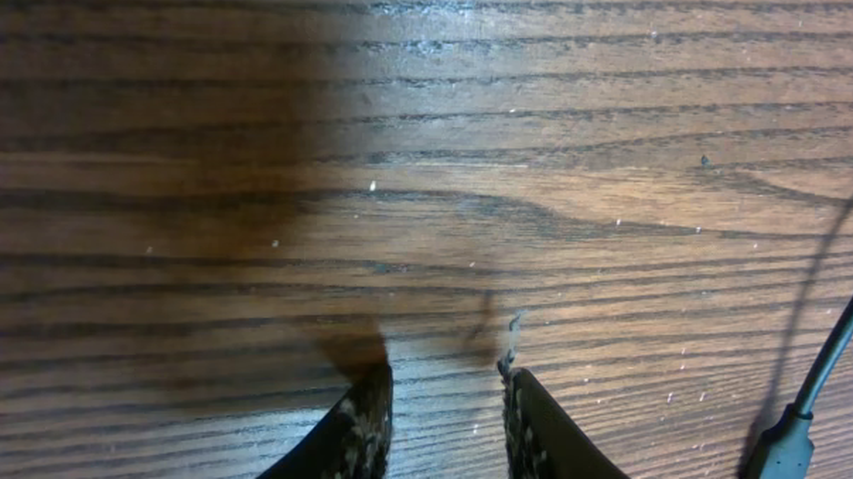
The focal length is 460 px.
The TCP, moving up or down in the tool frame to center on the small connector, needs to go 6 centimetres down.
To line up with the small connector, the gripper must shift right.
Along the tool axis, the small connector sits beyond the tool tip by 3 centimetres.
